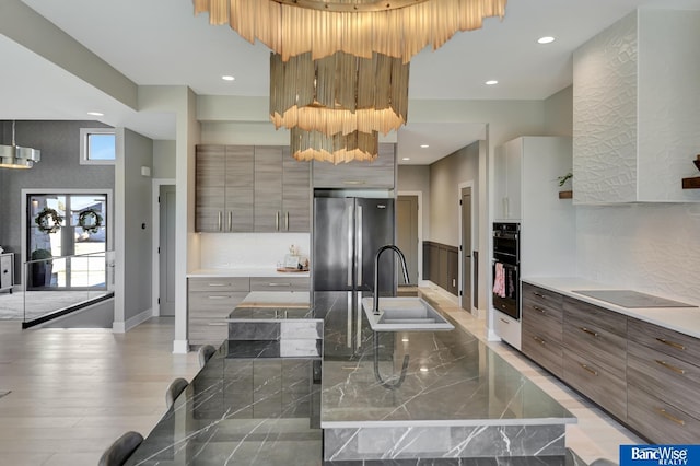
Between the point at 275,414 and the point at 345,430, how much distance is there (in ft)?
1.72

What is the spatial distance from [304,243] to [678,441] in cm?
420

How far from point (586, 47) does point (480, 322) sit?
4.08 meters

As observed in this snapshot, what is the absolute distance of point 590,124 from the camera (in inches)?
147

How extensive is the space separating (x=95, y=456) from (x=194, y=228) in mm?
2935

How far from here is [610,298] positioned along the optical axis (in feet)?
11.2

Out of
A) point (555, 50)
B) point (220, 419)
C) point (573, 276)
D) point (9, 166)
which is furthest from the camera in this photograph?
point (9, 166)

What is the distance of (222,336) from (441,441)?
423 centimetres

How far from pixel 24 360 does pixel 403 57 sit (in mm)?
5187

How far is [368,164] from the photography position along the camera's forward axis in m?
5.54

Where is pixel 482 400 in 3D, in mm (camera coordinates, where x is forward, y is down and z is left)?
(1363, 501, -396)

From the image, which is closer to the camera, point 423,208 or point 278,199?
point 278,199

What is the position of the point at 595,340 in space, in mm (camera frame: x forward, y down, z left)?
(3371, 794, -1811)

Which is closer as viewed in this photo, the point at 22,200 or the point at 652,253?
the point at 652,253

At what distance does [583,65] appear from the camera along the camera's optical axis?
3836 mm

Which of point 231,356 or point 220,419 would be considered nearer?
point 220,419

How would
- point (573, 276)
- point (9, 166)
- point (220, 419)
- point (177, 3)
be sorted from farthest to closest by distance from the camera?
point (9, 166), point (573, 276), point (177, 3), point (220, 419)

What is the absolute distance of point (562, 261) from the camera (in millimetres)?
4773

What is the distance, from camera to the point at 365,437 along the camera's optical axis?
4.01ft

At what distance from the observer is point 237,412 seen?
1653 mm

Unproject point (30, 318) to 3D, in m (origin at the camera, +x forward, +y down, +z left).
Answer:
(6.40, 1.20, 4.48)

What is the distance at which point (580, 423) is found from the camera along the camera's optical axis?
3260 mm

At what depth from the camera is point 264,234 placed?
5.84 metres
